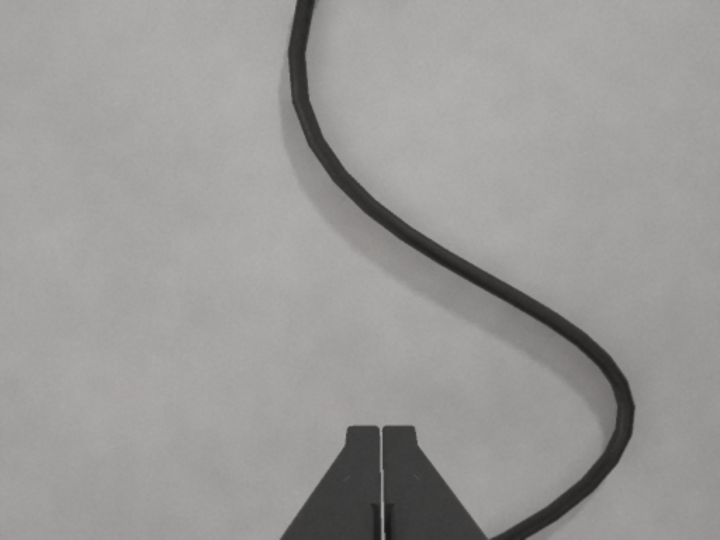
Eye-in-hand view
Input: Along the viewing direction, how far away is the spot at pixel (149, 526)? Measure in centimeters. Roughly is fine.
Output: It's about 20 cm away.
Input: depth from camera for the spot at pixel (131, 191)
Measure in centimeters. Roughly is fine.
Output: Estimated at 18 cm.
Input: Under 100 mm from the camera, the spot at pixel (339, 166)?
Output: No.
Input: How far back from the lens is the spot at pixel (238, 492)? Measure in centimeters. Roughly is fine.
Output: I'd estimate 20 cm.
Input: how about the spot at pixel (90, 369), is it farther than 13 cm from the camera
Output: Yes.
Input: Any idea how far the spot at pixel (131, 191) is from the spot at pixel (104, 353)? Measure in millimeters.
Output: About 54 mm.
